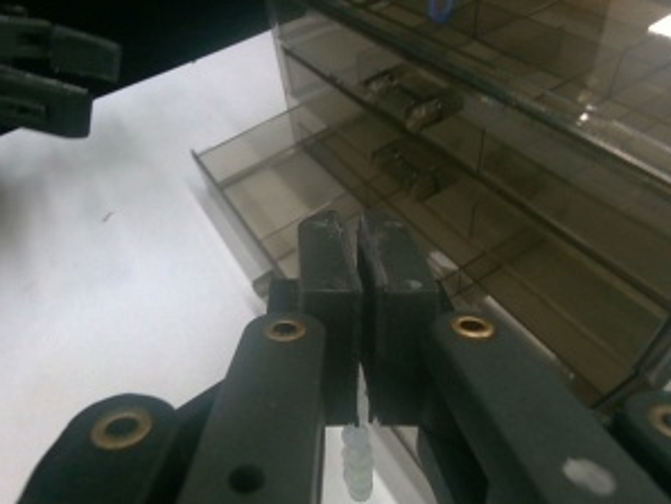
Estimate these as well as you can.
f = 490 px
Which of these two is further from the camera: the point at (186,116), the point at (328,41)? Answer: the point at (186,116)
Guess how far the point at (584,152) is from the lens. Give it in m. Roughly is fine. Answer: around 0.13 m
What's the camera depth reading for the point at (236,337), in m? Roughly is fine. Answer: around 0.23 m
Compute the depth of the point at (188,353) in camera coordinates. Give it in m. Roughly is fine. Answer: around 0.22 m
